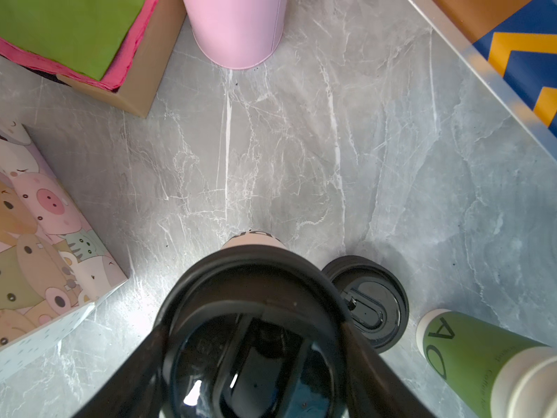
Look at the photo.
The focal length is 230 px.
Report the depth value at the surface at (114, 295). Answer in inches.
around 9.8 in
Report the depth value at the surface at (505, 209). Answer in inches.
around 12.0 in
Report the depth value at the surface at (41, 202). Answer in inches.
around 7.8 in
